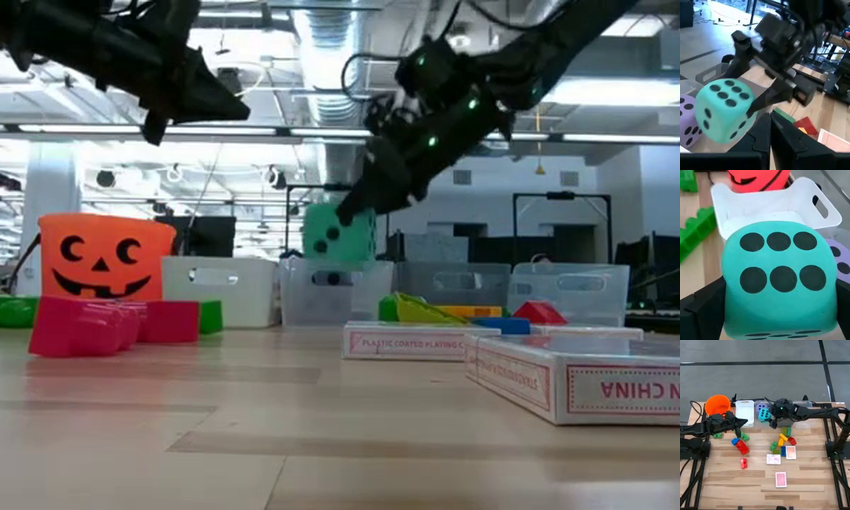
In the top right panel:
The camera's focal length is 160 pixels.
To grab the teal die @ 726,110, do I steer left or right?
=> left
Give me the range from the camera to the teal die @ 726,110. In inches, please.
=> I'd say 9.0 in.
